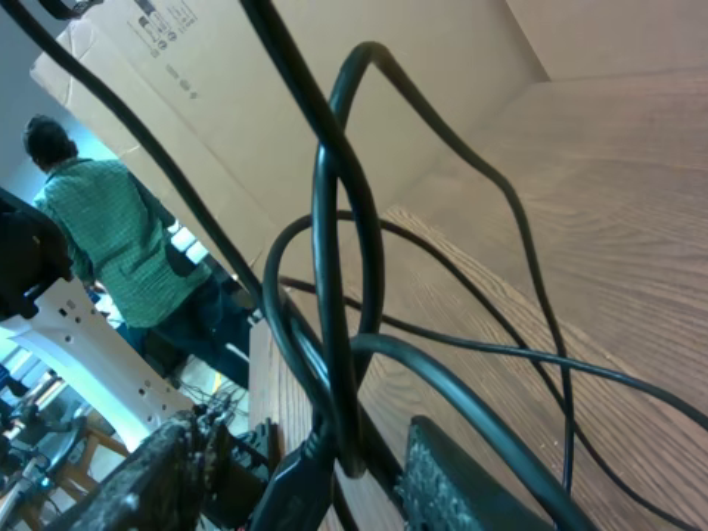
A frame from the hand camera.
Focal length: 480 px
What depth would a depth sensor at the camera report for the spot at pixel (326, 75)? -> 100 cm
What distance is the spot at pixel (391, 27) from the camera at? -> 99 cm
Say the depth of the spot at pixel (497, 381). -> 49 cm
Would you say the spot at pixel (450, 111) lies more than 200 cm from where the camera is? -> Nope
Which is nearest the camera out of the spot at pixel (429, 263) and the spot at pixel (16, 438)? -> The spot at pixel (429, 263)
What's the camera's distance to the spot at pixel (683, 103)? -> 63 cm
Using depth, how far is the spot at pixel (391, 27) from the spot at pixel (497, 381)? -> 79 cm
